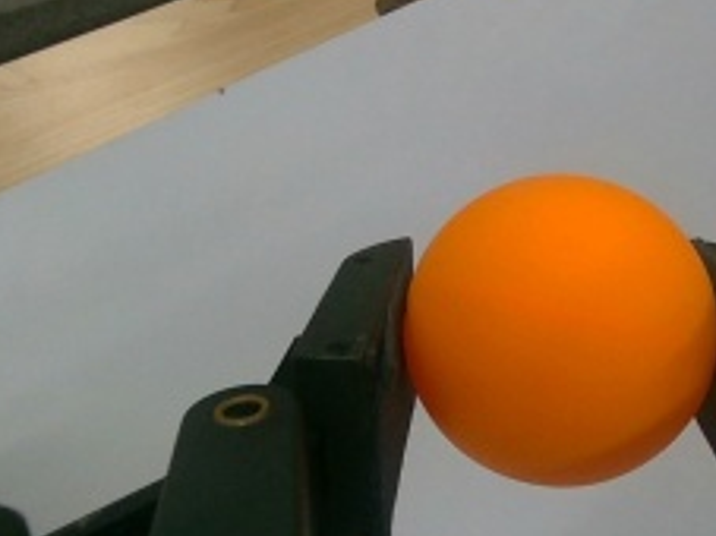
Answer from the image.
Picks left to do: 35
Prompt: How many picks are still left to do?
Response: There are 35 picks left to do.

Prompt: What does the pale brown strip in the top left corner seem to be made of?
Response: Light wood

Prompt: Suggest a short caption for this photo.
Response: Orange ball in a gripper

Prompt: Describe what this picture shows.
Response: A plain orange ball sits between the dark jaws of a gripper, above a pale grey surface with a wooden edge in the corner.

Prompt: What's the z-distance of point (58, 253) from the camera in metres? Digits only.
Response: 0.313

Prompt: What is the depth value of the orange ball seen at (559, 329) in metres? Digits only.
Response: 0.078

